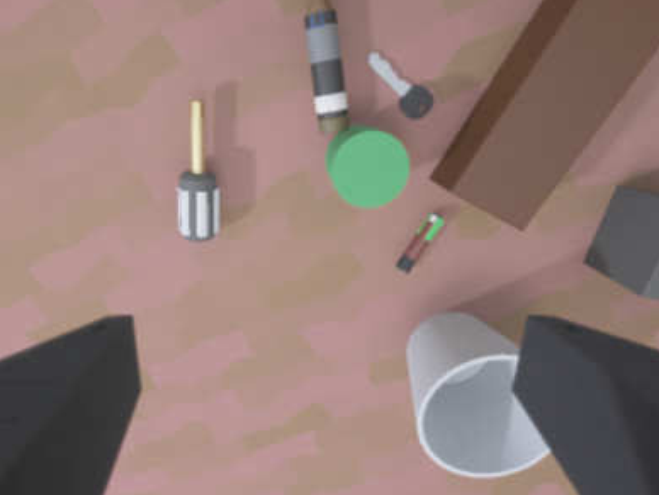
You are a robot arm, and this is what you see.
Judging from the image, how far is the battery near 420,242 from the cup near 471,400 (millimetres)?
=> 127 millimetres
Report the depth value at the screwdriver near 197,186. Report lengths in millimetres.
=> 266 millimetres
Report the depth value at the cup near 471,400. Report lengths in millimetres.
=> 345 millimetres
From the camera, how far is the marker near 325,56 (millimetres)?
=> 255 millimetres
